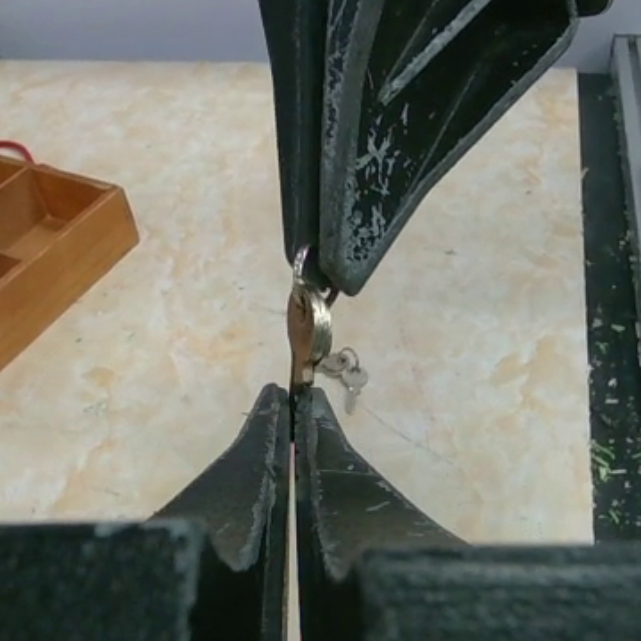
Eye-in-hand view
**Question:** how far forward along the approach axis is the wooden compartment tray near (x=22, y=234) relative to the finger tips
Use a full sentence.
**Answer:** For the fingertips to be even with the wooden compartment tray near (x=22, y=234), the arm must advance 301 mm.

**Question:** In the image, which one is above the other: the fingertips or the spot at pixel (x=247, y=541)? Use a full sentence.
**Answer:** In the image, the fingertips are above the spot at pixel (x=247, y=541).

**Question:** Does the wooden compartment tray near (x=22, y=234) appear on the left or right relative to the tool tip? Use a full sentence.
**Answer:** To grasp the wooden compartment tray near (x=22, y=234), the jaws have to slide left.

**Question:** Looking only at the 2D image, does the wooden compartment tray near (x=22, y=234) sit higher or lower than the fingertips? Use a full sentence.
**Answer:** In the 2D image, the wooden compartment tray near (x=22, y=234) appears higher than the fingertips.

